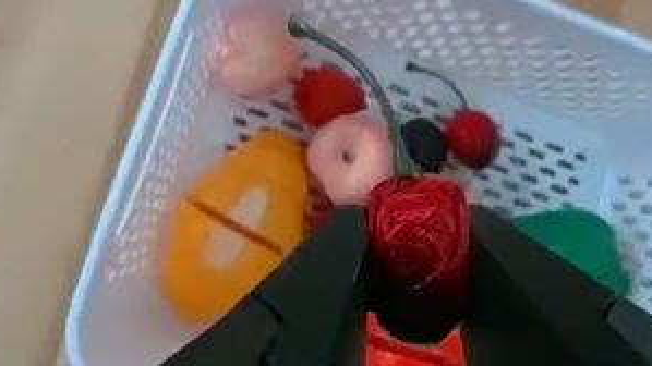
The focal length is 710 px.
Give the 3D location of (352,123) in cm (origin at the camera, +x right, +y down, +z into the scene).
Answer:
(1.0, -2.2, 25.2)

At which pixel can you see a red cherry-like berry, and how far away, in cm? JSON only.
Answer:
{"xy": [469, 136], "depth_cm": 27.2}

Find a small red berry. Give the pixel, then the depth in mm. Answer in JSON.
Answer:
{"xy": [326, 96], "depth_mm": 263}

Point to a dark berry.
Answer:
(421, 140)

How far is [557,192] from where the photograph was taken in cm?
29.7

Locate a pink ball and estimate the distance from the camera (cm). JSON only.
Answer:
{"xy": [354, 157], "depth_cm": 24.9}

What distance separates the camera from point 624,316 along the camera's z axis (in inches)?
2.74

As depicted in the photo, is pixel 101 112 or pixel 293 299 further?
pixel 101 112

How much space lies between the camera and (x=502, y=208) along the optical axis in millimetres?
291

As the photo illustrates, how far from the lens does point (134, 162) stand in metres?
0.192

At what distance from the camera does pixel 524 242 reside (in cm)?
9.1

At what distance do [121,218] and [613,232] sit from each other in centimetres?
19.4

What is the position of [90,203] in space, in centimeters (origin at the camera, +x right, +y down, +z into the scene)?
(-8.8, 0.7, 27.2)

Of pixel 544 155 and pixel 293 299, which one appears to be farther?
pixel 544 155

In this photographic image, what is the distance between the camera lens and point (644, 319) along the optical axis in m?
0.069

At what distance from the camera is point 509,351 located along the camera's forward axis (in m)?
0.078

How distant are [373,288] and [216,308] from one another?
0.548 ft

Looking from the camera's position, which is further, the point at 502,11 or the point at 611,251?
the point at 611,251

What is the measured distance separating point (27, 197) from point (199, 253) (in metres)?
0.075

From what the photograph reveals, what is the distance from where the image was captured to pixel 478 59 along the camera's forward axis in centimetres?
26.4

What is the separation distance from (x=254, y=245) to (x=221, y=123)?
57 mm
